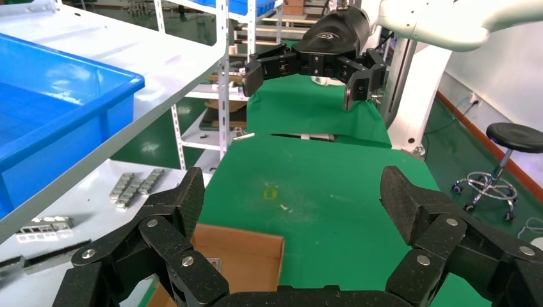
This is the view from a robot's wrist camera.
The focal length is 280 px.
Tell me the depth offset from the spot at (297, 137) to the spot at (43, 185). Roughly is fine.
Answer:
My estimate is -127 centimeters.
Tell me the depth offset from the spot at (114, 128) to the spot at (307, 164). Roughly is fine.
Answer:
My estimate is 45 centimeters.
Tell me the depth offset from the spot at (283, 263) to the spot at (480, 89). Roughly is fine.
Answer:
My estimate is 247 centimeters.
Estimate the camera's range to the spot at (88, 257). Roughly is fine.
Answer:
The camera is 9 centimeters from the spot at (88, 257).
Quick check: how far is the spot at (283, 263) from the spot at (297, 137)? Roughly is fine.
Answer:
~107 centimeters
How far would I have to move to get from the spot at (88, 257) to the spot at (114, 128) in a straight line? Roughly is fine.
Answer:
Roughly 30 centimeters.
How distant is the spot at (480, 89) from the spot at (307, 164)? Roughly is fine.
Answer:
~316 centimeters
